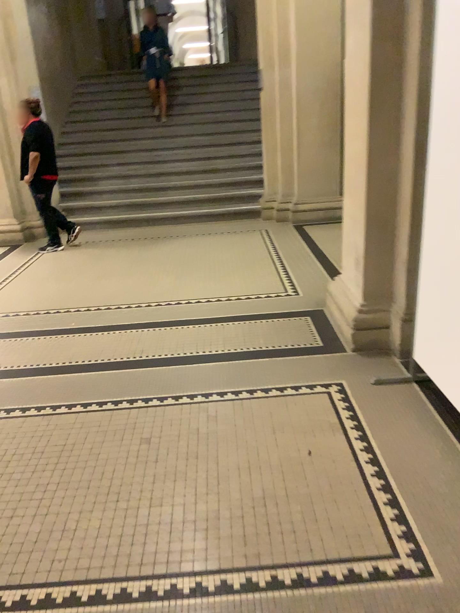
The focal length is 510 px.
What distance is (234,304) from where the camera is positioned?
3.87 metres

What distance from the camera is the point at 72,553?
5.80 ft

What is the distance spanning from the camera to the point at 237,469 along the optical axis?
2.12 m

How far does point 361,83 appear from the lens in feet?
8.89

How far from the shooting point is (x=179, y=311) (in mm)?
3789

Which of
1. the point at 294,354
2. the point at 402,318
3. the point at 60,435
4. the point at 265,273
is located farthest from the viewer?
the point at 265,273

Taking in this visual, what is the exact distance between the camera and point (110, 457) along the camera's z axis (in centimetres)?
224

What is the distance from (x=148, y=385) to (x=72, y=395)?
41 centimetres

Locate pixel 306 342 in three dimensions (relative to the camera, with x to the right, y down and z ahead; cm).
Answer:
(48, 27, 319)

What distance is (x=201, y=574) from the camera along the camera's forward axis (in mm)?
1646

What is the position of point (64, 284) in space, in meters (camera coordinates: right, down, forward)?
(-1.44, -0.13, 4.47)

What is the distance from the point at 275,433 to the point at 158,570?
832 mm

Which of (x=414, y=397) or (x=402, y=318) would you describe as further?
(x=402, y=318)

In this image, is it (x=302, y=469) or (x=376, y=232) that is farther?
(x=376, y=232)

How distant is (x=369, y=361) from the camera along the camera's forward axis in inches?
114

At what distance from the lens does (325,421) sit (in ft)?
7.84

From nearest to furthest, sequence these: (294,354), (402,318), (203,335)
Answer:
1. (402,318)
2. (294,354)
3. (203,335)

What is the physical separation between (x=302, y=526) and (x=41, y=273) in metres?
3.82

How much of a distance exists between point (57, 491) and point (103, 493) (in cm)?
19

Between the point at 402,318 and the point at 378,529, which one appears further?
the point at 402,318

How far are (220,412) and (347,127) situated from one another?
1.71m

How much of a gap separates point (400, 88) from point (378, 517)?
204 centimetres

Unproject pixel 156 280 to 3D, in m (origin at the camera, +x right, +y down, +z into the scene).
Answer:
(-0.65, -0.17, 4.52)
